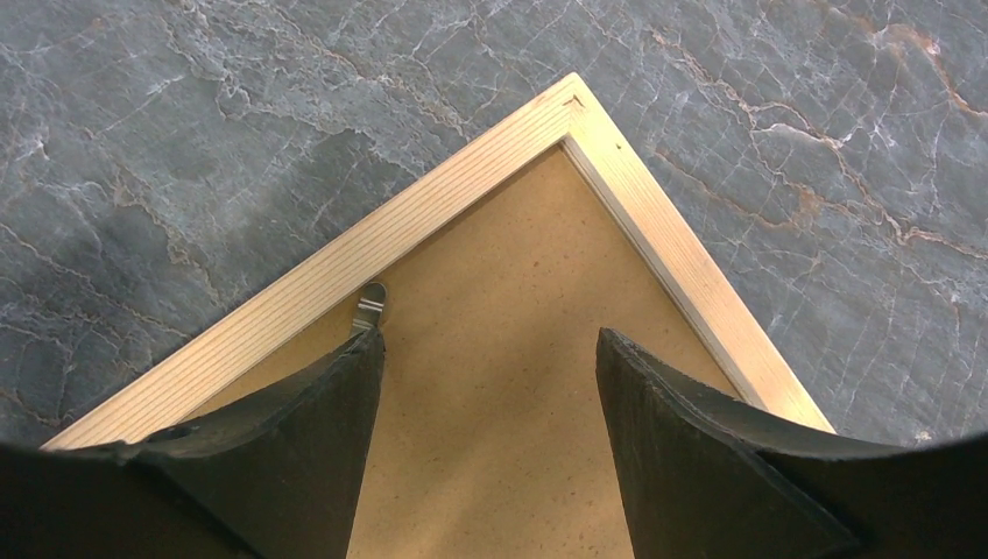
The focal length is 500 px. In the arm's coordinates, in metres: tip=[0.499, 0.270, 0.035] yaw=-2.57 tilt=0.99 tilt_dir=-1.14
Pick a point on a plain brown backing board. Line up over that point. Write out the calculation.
Plain brown backing board: at (492, 480)
Where the gripper would land: (475, 337)
Gap right in the picture ≈ 0.006 m
Gap up in the picture ≈ -0.048 m
Picture right, in the arm's axes = (cos(yaw), sin(yaw)) = (cos(-2.57), sin(-2.57)) = (-0.841, -0.541)
Picture up, in the arm's axes = (-sin(yaw), cos(yaw)) = (0.541, -0.841)
Move = gap right * picture right + gap up * picture up = 0.006 * (-0.841, -0.541) + (-0.048) * (0.541, -0.841) = (-0.031, 0.037) m
Goal = tip + move = (0.499, 0.270) + (-0.031, 0.037) = (0.468, 0.307) m
Length of the move = sqrt((-0.031)^2 + 0.037^2) = 0.048 m
Lined up already (within 0.02 m)? 0.048 >= 0.02, so no
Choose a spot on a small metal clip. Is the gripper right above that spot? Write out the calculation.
Small metal clip: at (368, 313)
Where the gripper would land: (475, 337)
Gap right in the picture ≈ -0.035 m
Gap up in the picture ≈ 0.008 m
Picture right, in the arm's axes = (cos(yaw), sin(yaw)) = (cos(-2.57), sin(-2.57)) = (-0.841, -0.541)
Picture up, in the arm's axes = (-sin(yaw), cos(yaw)) = (0.541, -0.841)
Move = gap right * picture right + gap up * picture up = -0.035 * (-0.841, -0.541) + 0.008 * (0.541, -0.841) = (0.034, 0.012) m
Goal = tip + move = (0.499, 0.270) + (0.034, 0.012) = (0.533, 0.282) m
Length of the move = sqrt(0.034^2 + 0.012^2) = 0.036 m
Lined up (within 0.02 m)? 0.036 >= 0.02, so no
